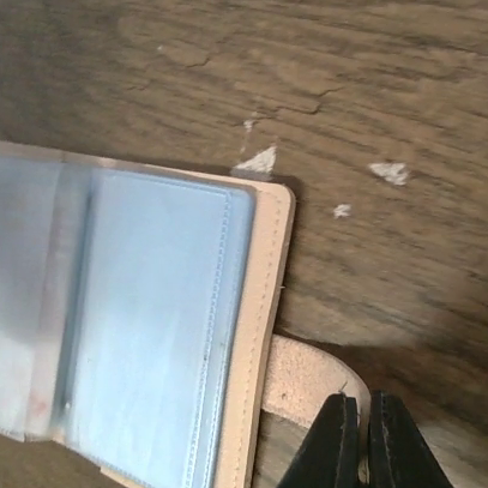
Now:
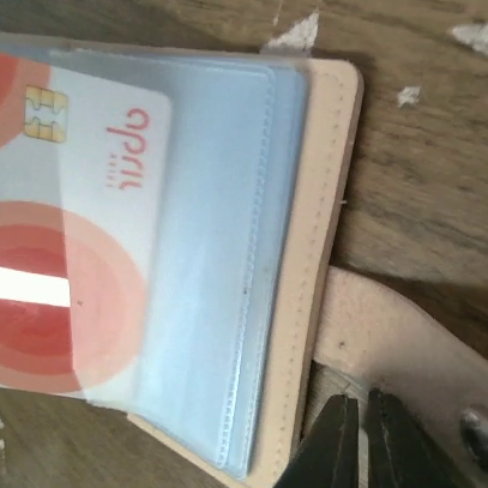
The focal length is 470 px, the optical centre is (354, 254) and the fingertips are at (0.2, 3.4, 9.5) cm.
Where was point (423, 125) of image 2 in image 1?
[353, 232]
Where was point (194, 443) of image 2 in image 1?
[161, 487]
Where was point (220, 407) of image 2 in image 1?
[184, 453]
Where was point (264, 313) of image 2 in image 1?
[220, 376]
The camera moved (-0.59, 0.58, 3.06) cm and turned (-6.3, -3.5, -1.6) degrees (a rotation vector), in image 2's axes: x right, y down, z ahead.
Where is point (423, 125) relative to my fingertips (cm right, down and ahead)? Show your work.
In image 1: (353, 232)
Lens distortion: small
With the camera's turn undone = (353, 232) rotated by (6.3, 3.5, 1.6) degrees = (383, 180)
Disparity in y = 180 - 125 = 55 px
Pixels from centre = 180 - 254 = -74 px
Depth = (focal length · move down - pixels from centre · move ahead) / disparity = (470 · 0.58 - (-74) · 3.06) / 55 = (272.6 - (-226.44)) / 55 = 499.04 / 55 = 9.1 cm
Right of the camera = (x - centre x) · depth / focal length = (423 - 354) · 9.1 / 470 = 1.3 cm
Down from the camera = (y - centre y) · depth / focal length = (125 - 254) · 9.1 / 470 = -2.5 cm
Offset = (right, down, depth) - fingertips = (1.3, -2.5, 9.1) - (0.2, 3.4, 9.5) = (1.1, -5.9, -0.4) cm
Between the fingers? no
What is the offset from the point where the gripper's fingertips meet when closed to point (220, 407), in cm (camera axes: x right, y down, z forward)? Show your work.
In image 1: (184, 453)
Lens distortion: too large to triangulate
Estimated depth ≈ 11.1 cm
Right of the camera = (x - centre x) · depth / focal length = (220 - 354) · 11.1 / 470 = -3.2 cm
Down from the camera = (y - centre y) · depth / focal length = (407 - 254) · 11.1 / 470 = 3.6 cm
Offset = (right, down, depth) - fingertips = (-3.2, 3.6, 11.1) - (0.2, 3.4, 9.5) = (-3.4, 0.2, 1.6) cm
Between the fingers? maybe
